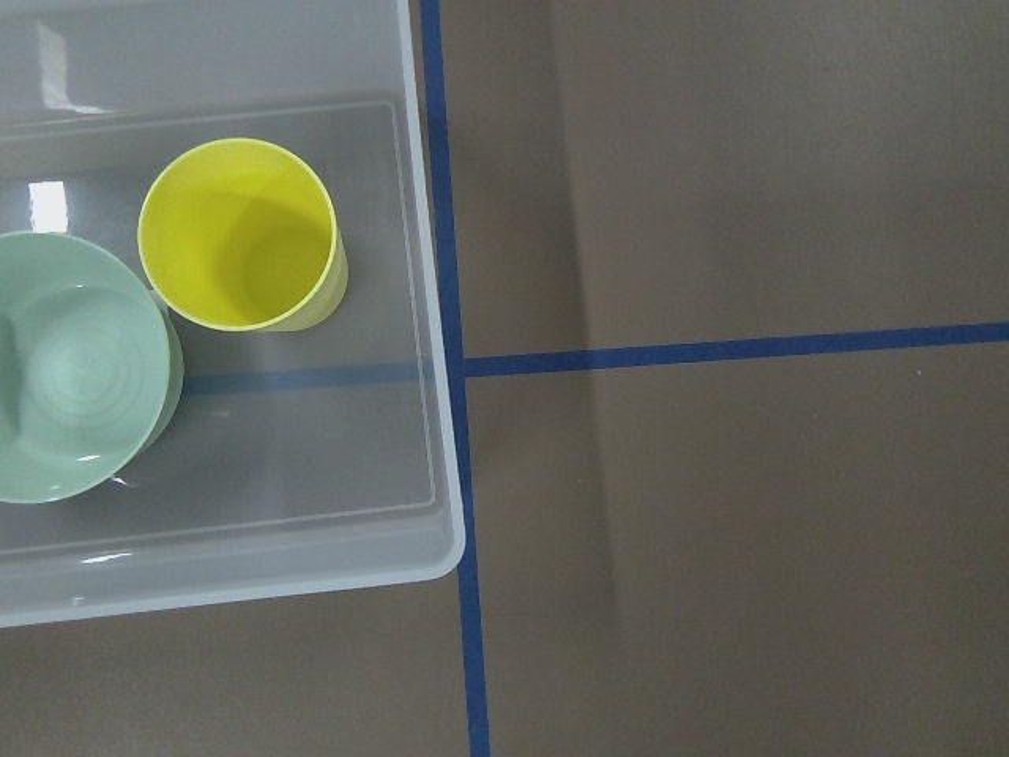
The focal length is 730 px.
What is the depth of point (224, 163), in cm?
30.3
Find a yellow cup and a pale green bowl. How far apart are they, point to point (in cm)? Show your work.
Yellow cup: at (240, 243), depth: about 36.1 cm
Pale green bowl: at (89, 347), depth: about 36.5 cm
Difference across the image: about 9.3 cm
Depth difference = 36.5 - 36.1 = 0.4 cm
Distance = sqrt(difference across the image^2 + depth difference^2) = sqrt(9.3^2 + 0.4^2) = 9.3 cm
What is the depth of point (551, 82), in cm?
38.5
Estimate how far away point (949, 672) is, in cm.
37.5
